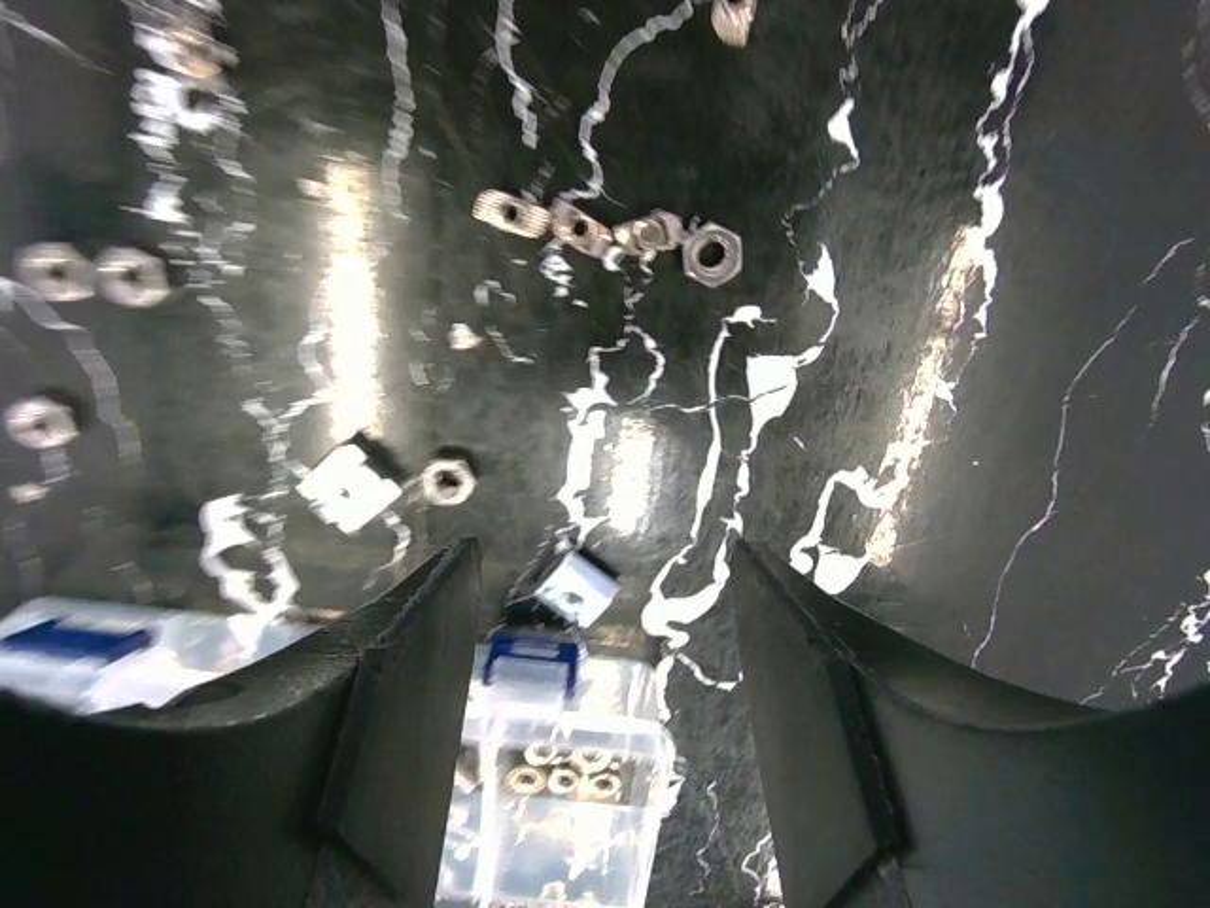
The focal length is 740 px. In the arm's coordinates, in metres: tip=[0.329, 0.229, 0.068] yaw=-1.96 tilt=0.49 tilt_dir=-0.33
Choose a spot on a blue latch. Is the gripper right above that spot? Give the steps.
Blue latch: at (51, 638)
Spot straight below the gripper: (613, 456)
Offset right in the picture ~ -0.143 m
Offset up in the picture ~ -0.037 m
Picture right, in the arm's axes = (cos(yaw), sin(yaw)) = (cos(-1.96), sin(-1.96)) = (-0.379, -0.925)
Picture up, in the arm's axes = (-sin(yaw), cos(yaw)) = (0.925, -0.379)
Move = offset right * picture right + offset up * picture up = -0.143 * (-0.379, -0.925) + (-0.037) * (0.925, -0.379) = (0.020, 0.146) m
Target = tip + move = (0.329, 0.229) + (0.020, 0.146) = (0.349, 0.375) m
Distance to move = sqrt(0.020**2 + 0.146**2) = 0.147 m
Lined up (within 0.02 m)? 0.147 >= 0.02, so no
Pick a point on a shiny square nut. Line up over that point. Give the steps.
Shiny square nut: at (505, 212)
Spot straight below the gripper: (613, 456)
Offset right in the picture ~ -0.024 m
Offset up in the picture ~ 0.064 m
Picture right, in the arm's axes = (cos(yaw), sin(yaw)) = (cos(-1.96), sin(-1.96)) = (-0.379, -0.925)
Picture up, in the arm's axes = (-sin(yaw), cos(yaw)) = (0.925, -0.379)
Move = offset right * picture right + offset up * picture up = -0.024 * (-0.379, -0.925) + 0.064 * (0.925, -0.379) = (0.068, -0.002) m
Target = tip + move = (0.329, 0.229) + (0.068, -0.002) = (0.397, 0.227) m
Distance to move = sqrt(0.068**2 + (-0.002)**2) = 0.068 m
Lined up to begin with (within 0.02 m)? 0.068 >= 0.02, so no
